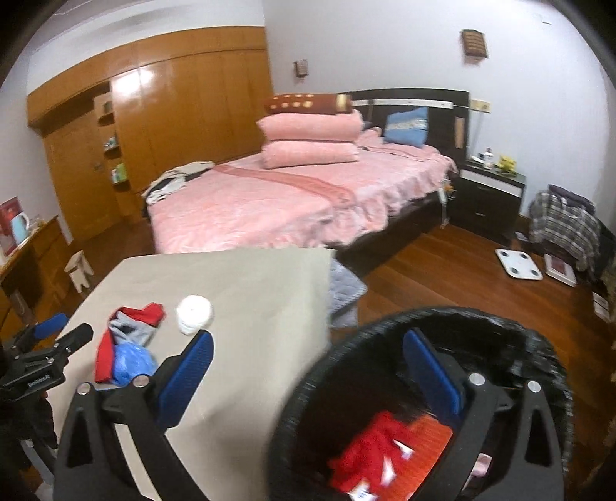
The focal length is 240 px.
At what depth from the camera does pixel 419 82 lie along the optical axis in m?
1.425

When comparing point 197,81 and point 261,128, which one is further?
point 197,81

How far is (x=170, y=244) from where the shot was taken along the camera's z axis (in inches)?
26.83

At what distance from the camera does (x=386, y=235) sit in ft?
3.738

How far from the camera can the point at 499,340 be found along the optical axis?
22.2 centimetres

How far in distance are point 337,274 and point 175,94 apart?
10.760ft

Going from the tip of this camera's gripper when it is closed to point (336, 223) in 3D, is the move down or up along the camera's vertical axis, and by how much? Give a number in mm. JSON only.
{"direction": "up", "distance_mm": 191}

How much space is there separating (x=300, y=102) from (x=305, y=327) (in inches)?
52.34

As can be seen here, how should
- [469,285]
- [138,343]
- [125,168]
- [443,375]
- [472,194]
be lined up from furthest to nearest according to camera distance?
[125,168] > [472,194] > [469,285] > [138,343] > [443,375]

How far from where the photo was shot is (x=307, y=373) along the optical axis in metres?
0.232

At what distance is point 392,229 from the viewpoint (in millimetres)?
1151

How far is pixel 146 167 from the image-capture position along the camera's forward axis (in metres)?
2.357

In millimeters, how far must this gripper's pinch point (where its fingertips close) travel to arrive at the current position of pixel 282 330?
188

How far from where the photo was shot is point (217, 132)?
9.134 ft

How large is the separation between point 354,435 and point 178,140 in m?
3.398

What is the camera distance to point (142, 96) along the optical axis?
184.3 centimetres

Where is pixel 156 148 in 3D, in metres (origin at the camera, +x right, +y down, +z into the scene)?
(-1.962, -1.484, 2.328)

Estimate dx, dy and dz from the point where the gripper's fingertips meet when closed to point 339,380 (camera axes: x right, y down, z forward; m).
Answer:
(0.034, 0.093, 0.109)

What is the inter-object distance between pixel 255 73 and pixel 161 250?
3420mm

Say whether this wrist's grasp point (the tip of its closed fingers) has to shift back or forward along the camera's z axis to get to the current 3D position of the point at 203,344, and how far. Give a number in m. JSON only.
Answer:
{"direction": "back", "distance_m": 0.033}

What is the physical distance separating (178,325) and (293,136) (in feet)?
4.154

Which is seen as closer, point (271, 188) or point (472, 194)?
point (271, 188)

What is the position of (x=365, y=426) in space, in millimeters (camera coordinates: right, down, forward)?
(73, 206, 242)

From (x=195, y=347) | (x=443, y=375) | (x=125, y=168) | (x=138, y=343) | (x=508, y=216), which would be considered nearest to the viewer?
(x=443, y=375)

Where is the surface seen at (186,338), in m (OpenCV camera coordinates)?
(-0.180, 0.110, 0.303)

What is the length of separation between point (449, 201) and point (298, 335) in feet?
5.382

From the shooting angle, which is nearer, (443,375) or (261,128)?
(443,375)
